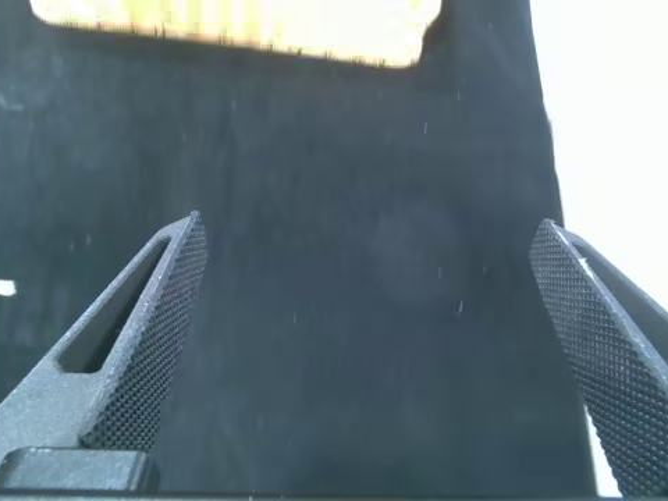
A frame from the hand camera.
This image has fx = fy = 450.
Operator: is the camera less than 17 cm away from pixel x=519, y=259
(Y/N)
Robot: N.
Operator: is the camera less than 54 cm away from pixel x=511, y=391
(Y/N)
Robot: Y.
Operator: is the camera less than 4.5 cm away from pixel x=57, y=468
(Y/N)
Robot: N.
